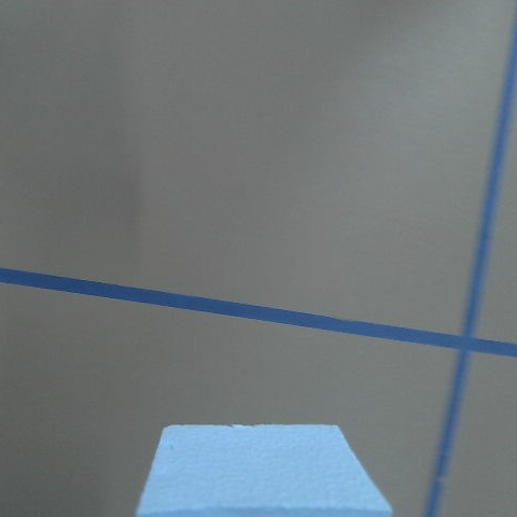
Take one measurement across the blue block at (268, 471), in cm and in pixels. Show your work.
Actual span ≈ 5.2 cm
Edge pixels: (151, 471), (364, 471)
Span in the image = 364 - 151 = 213 px
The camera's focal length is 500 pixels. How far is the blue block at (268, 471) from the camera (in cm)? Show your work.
Distance = focal length × actual span / span in the image = 500 × 5.2 / 213 = 12.2 cm
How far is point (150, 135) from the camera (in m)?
0.355
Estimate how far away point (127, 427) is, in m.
0.359
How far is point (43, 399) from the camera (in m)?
0.355
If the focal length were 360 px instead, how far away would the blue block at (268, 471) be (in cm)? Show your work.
Distance = focal length × actual span / span in the image = 360 × 5.2 / 213 = 8.8 cm
